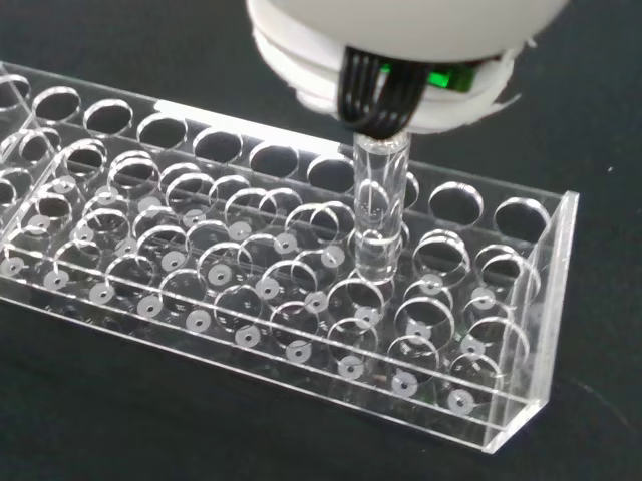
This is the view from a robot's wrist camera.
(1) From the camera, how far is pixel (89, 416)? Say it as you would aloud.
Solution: Ten inches
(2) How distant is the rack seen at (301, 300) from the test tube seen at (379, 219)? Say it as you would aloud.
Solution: Three inches
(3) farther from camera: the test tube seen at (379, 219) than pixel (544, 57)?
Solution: Nope
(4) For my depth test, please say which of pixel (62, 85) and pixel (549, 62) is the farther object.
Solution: Pixel (549, 62)
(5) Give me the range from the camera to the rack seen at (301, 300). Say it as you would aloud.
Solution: Ten inches
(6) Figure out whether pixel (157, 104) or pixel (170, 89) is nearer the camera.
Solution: Pixel (157, 104)
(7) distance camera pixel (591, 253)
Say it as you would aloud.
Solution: Twelve inches
